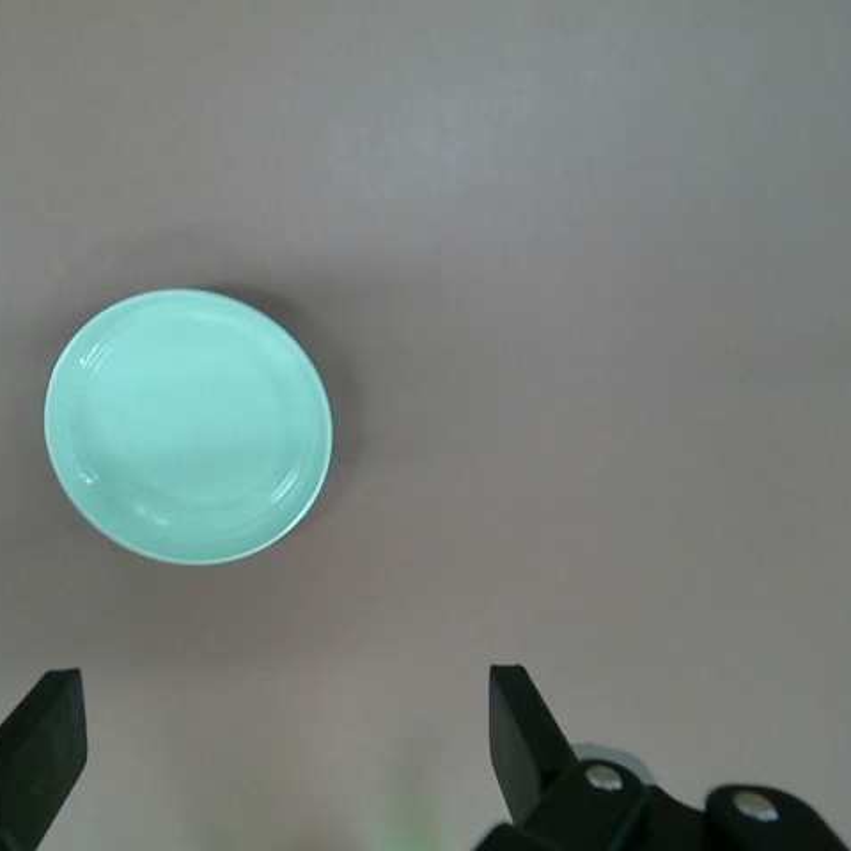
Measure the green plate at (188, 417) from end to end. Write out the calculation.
Actual span ≈ 19.6 cm
Edge pixels: (86, 324), (289, 527)
Apparent span = √((289 − 86)² + (527 − 324)²) = 287 px
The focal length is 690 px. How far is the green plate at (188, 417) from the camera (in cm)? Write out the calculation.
Depth = focal length × actual span ÷ apparent span = 690 × 19.6 ÷ 287 = 47.1 cm
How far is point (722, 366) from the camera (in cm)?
47.5
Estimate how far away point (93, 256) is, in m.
0.461
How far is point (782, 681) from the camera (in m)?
0.553
